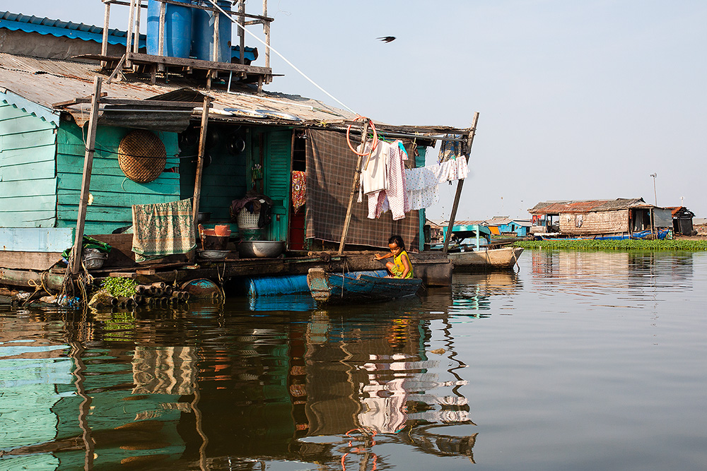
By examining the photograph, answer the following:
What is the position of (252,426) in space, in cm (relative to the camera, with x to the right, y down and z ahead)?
(-70, 132, 440)

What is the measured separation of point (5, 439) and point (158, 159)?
835cm

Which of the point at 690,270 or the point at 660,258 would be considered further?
the point at 660,258

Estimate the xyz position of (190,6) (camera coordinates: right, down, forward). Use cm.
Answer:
(-415, -584, 1620)

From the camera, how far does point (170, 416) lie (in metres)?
4.55

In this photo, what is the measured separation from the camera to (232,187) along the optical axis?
14.7m

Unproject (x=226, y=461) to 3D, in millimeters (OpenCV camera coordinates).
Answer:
(-747, 1331, 3742)

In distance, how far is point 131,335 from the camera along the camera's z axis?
8.03 m

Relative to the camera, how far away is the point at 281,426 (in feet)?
14.5

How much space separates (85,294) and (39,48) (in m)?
10.1

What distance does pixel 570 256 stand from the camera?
1272 inches

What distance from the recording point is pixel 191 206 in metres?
11.6

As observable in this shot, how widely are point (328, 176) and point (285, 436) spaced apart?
9776 millimetres

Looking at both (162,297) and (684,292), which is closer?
(162,297)

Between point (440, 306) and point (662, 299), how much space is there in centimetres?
472

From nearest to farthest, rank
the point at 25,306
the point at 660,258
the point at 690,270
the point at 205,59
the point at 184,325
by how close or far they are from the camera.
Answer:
1. the point at 184,325
2. the point at 25,306
3. the point at 205,59
4. the point at 690,270
5. the point at 660,258

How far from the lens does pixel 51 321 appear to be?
9.01 m

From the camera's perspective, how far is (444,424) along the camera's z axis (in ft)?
14.7

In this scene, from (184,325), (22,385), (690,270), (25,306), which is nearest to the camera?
(22,385)

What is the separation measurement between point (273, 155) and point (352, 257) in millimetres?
2872

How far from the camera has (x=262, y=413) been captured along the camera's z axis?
15.4ft

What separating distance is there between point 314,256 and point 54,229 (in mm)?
4913

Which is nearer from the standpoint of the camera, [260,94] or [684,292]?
[684,292]
